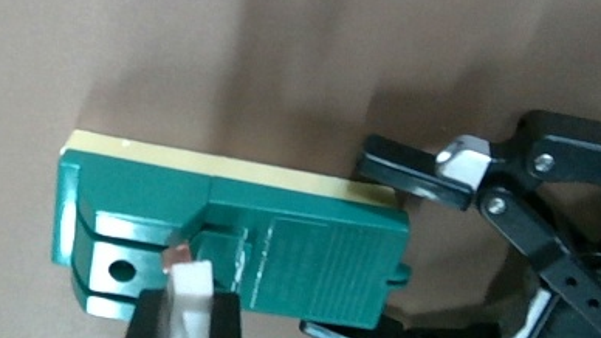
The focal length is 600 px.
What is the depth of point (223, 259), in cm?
19.8
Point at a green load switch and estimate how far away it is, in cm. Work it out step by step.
Location: (305, 245)
Edges: (55, 216), (406, 281)
Span in the image = sqrt((406 - 55)^2 + (281 - 216)^2) = 357 px
Actual span: about 12.0 cm
Depth = focal length * actual span / span in the image = 600 * 12.0 / 357 = 20.2 cm
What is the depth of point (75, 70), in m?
0.21
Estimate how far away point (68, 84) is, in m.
0.21
